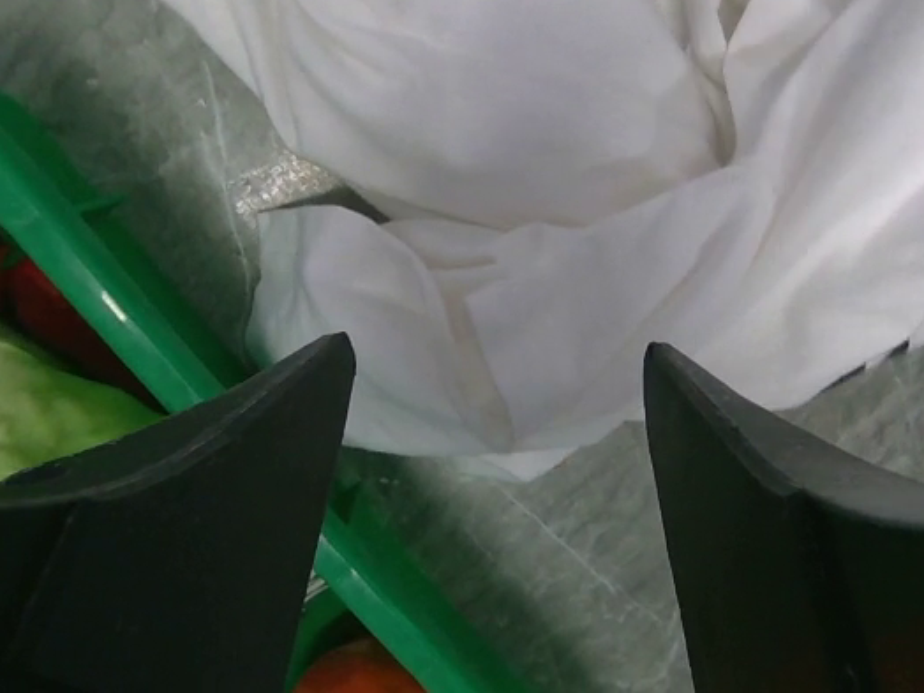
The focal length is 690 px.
**I need the distance between the fingertips and the white garment at (746, 106). Measure in m. Format: JSON**
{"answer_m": 0.122}

